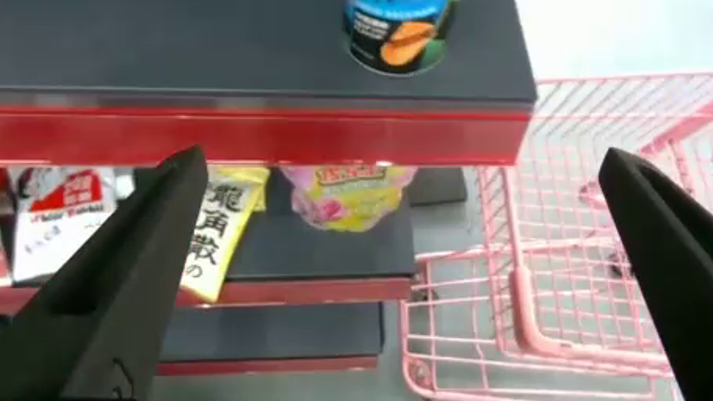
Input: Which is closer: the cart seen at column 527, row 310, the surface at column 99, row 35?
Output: the surface at column 99, row 35
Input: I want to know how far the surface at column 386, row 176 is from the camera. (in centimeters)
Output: 62.2 cm
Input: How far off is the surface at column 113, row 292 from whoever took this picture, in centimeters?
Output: 8.1 cm
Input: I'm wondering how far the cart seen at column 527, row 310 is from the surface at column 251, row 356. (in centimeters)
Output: 71.8 cm
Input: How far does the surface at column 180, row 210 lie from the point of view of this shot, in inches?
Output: 4.2 in
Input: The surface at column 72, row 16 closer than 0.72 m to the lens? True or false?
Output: true
